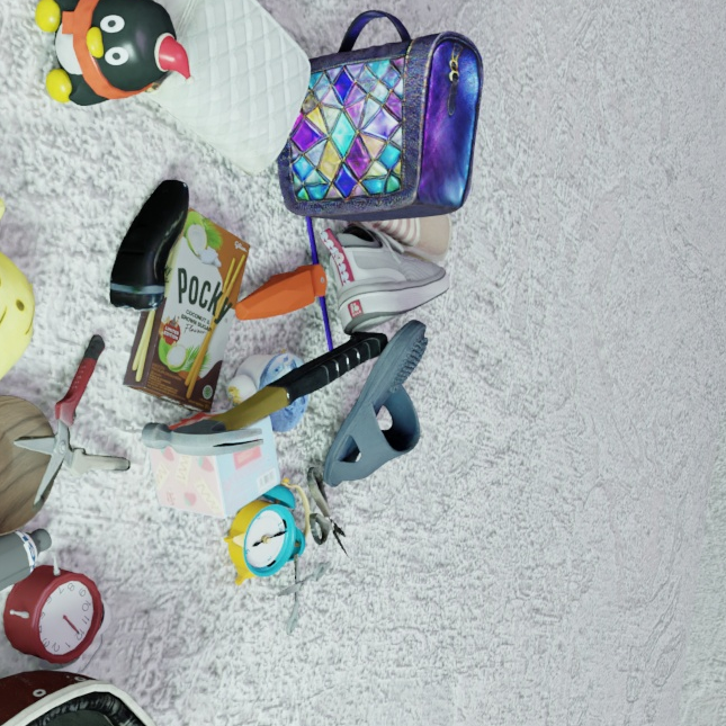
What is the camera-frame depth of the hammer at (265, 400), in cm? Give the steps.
Opposite edges: (146, 445), (388, 340)
True size across the view ≈ 27.4 cm
Size in pixels = √((388 − 146)² + (445 − 340)²) = 264 px
Focal length ≈ 1030 px
Depth = focal length × true size / size in pixels = 1030 × 27.4 / 264 = 106.9 cm
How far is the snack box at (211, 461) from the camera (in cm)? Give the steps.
Opposite edges: (151, 468), (280, 468)
True size across the view ≈ 13.2 cm
Size in pixels = 280 − 151 = 129 px
Depth = focal length × true size / size in pixels = 1030 × 13.2 / 129 = 105.4 cm
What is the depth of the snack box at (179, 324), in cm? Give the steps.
Opposite edges: (211, 220), (166, 400)
True size across the view ≈ 18.9 cm
Size in pixels = √((211 − 166)² + (400 − 220)²) = 186 px
Depth = focal length × true size / size in pixels = 1030 × 18.9 / 186 = 104.7 cm
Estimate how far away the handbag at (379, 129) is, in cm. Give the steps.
Opposite edges: (374, 10), (374, 221)
True size across the view ≈ 23.2 cm
Size in pixels = 221 − 10 = 211 px
Depth = focal length × true size / size in pixels = 1030 × 23.2 / 211 = 113.3 cm
